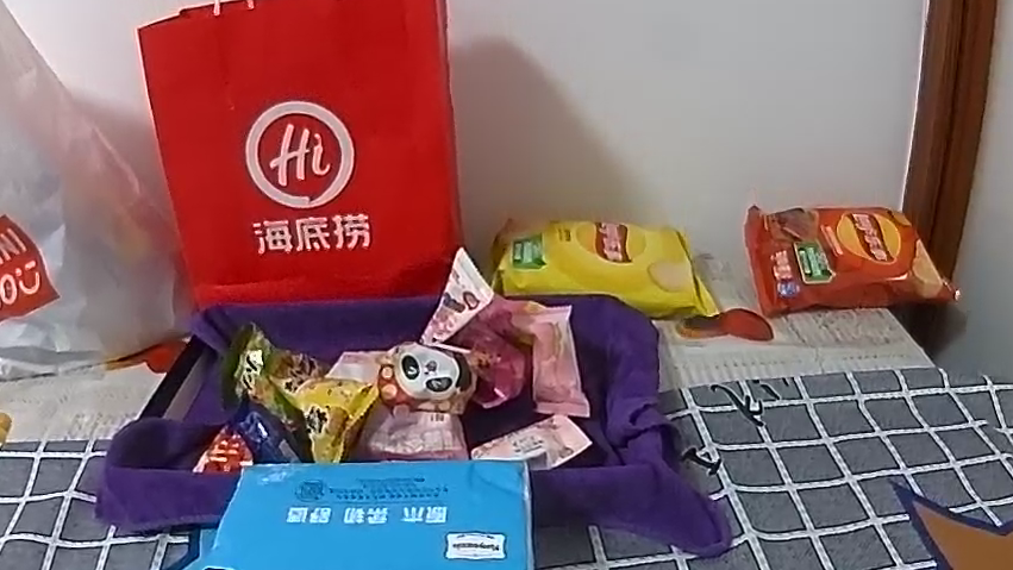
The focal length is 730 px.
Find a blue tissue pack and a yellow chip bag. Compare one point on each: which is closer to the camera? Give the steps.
Blue tissue pack: pixel (352, 556), depth ≈ 31.8 cm
Yellow chip bag: pixel (644, 267), depth ≈ 60.1 cm
Comparison: 31.8 < 60.1
Answer: blue tissue pack
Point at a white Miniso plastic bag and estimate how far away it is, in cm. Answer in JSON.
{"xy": [29, 233], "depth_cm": 46.3}
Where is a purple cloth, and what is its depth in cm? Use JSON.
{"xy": [631, 487], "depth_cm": 39.2}
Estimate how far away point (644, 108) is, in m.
0.638
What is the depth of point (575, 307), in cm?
55.6
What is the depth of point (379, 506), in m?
0.340
